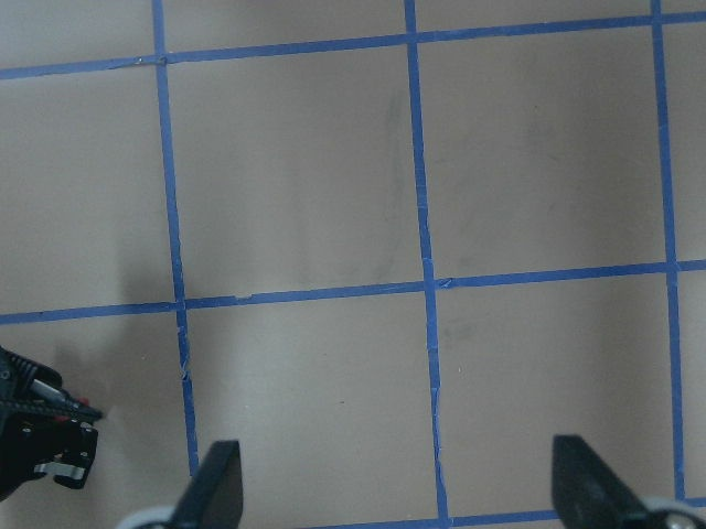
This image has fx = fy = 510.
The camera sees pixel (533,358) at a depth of 50 centimeters.
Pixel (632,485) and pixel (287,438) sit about 34 centimeters from each other.
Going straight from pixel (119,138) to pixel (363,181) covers 24 centimeters.
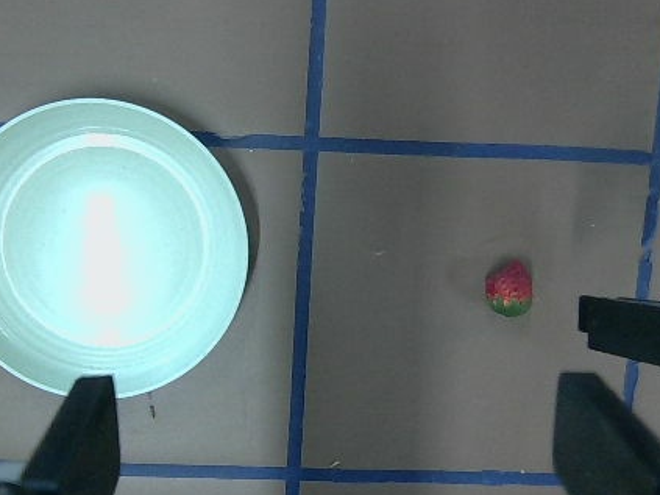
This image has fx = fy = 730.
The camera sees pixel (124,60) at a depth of 46 centimeters.
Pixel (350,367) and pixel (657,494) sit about 41 centimeters from each other.
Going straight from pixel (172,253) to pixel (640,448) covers 40 centimeters.
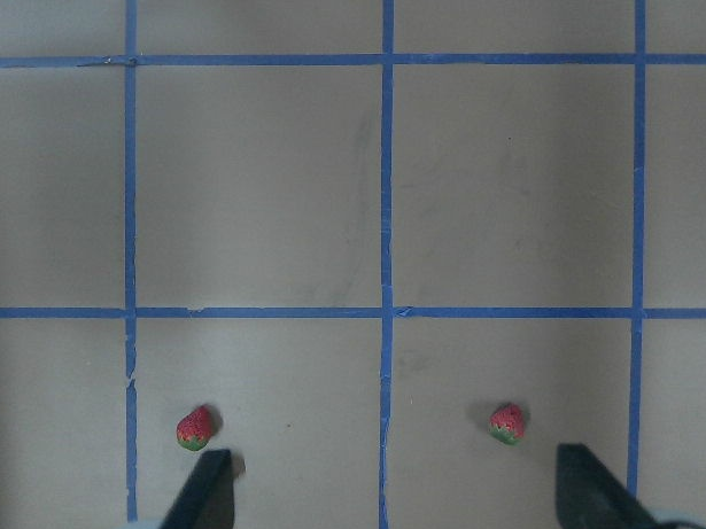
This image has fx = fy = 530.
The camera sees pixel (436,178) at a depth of 50 centimeters.
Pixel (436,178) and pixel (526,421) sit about 24 centimeters from each other.
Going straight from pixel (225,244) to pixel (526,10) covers 35 centimeters.
